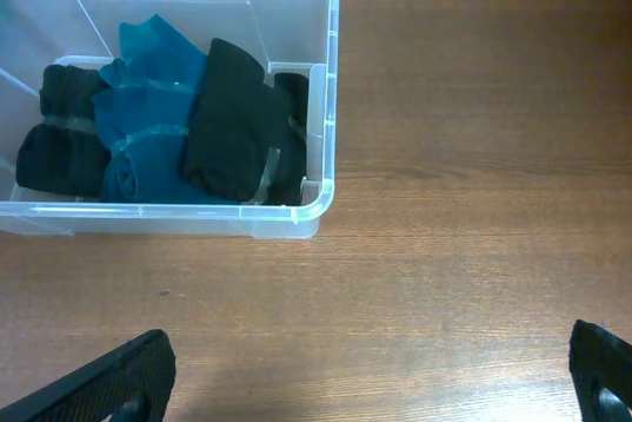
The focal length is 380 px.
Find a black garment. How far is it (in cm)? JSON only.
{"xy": [64, 157], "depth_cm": 40.8}
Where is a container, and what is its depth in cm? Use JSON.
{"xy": [53, 31], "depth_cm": 46.0}
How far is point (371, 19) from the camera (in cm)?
55.5
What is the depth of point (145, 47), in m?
0.422
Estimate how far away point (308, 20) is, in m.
0.455
